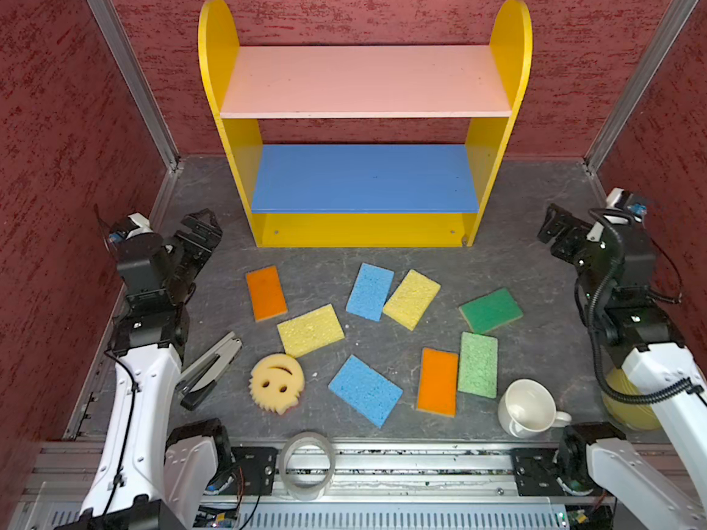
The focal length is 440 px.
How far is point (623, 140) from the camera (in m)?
1.16
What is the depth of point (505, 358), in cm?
88.2
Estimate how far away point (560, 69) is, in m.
1.05
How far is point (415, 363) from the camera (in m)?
0.88
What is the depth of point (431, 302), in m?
0.95
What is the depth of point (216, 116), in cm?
74.1
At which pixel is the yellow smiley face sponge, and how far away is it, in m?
(279, 374), 0.827 m
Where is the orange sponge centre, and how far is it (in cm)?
(438, 376), 85.0 cm
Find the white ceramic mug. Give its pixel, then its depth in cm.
(525, 405), 81.7 cm
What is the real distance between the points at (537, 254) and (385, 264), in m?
0.37
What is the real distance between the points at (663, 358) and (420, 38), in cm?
75.3
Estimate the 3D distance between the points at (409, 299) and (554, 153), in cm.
65.8
